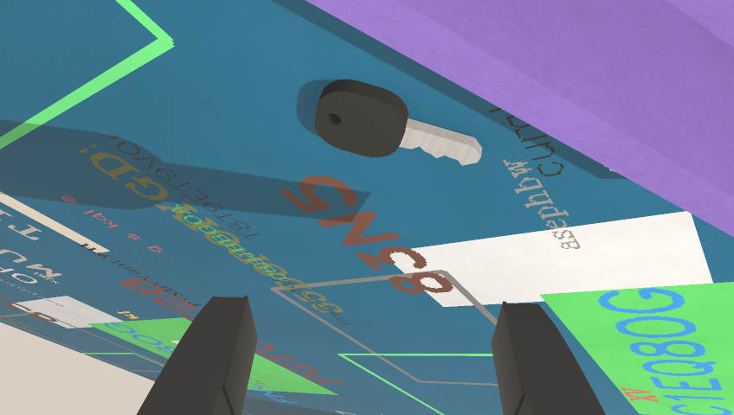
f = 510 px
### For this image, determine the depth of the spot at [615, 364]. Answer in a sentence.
That's 22.8 centimetres.

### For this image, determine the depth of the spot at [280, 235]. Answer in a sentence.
That's 18.9 centimetres.

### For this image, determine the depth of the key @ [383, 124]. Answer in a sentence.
That's 12.0 centimetres.

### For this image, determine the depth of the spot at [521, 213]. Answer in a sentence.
That's 14.5 centimetres.

